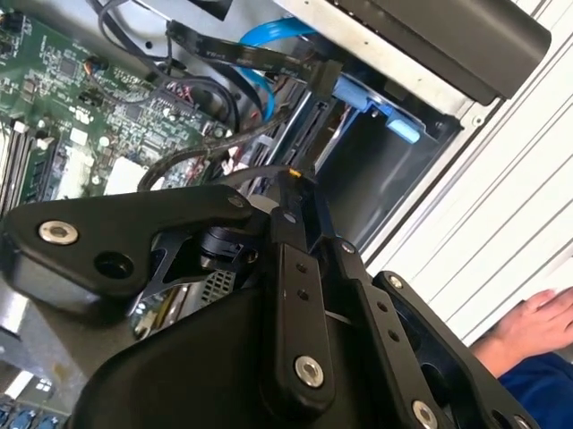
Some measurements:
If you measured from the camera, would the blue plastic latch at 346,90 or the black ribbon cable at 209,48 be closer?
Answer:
The black ribbon cable.
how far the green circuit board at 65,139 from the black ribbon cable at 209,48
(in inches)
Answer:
10.2 inches.
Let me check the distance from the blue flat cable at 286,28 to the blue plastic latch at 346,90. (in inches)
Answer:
1.5 inches.
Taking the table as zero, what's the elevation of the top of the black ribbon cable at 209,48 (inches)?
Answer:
7.3 inches.
